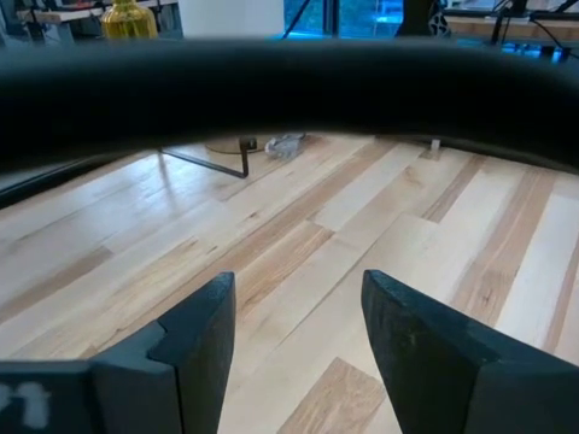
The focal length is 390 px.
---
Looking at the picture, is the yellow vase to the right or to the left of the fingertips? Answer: left
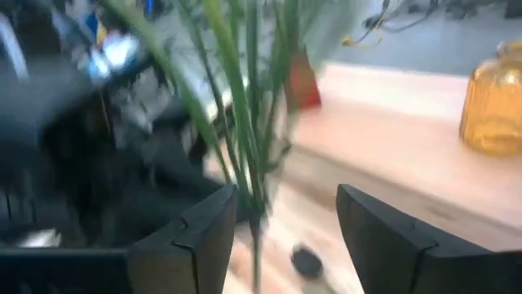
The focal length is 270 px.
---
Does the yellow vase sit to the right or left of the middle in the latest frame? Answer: right
